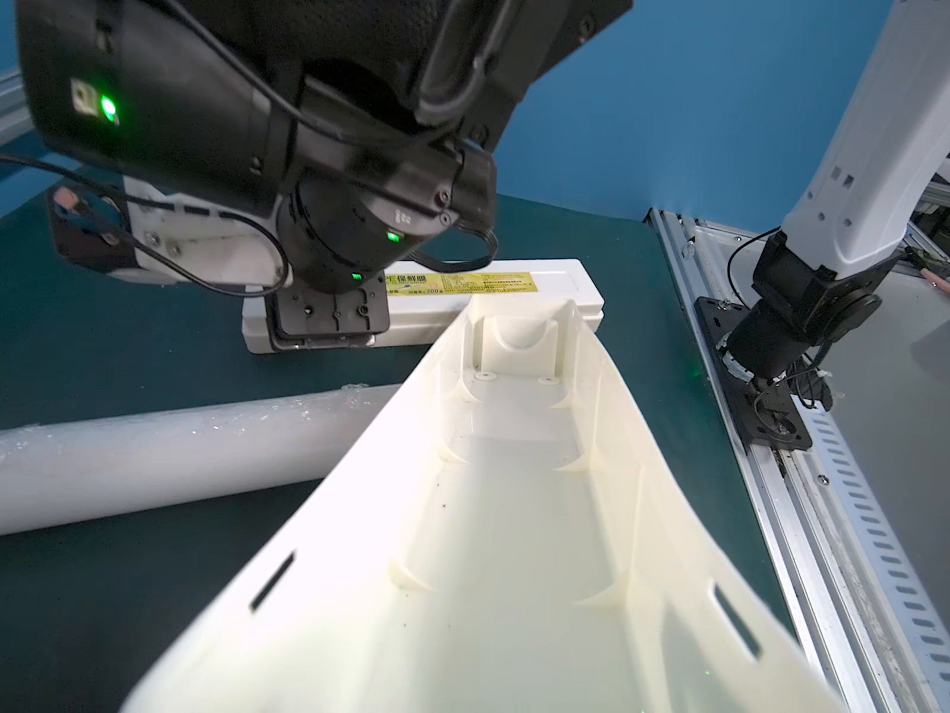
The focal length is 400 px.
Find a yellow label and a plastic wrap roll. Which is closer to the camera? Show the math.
Yellow label: at (488, 283), depth ≈ 30.0 cm
Plastic wrap roll: at (37, 476), depth ≈ 19.6 cm
Comparison: 19.6 < 30.0
Answer: plastic wrap roll
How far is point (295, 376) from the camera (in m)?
0.320
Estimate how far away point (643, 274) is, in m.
0.494
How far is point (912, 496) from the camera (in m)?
0.364
